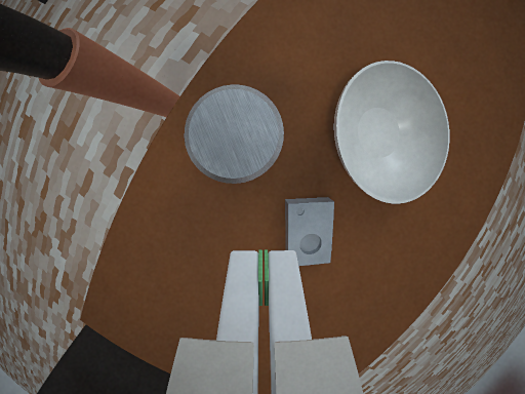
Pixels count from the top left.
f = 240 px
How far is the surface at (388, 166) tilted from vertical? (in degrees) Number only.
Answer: 60
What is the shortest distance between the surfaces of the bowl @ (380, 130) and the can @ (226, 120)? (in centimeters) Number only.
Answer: 6.2
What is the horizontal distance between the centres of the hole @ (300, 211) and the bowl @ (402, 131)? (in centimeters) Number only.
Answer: 14.3
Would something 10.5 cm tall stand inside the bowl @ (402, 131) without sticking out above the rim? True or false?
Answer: False
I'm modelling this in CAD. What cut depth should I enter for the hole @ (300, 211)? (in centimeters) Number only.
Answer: 0.3
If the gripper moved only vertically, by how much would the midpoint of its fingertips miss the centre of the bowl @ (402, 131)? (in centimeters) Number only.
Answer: 17.6
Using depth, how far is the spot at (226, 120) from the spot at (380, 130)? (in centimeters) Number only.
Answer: 21.7
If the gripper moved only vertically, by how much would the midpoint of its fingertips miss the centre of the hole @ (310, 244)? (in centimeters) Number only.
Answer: 8.8
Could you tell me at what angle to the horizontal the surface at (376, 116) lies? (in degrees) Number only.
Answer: 0
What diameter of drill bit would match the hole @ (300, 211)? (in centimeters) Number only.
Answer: 0.9
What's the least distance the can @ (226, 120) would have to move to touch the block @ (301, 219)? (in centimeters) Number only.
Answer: 5.7
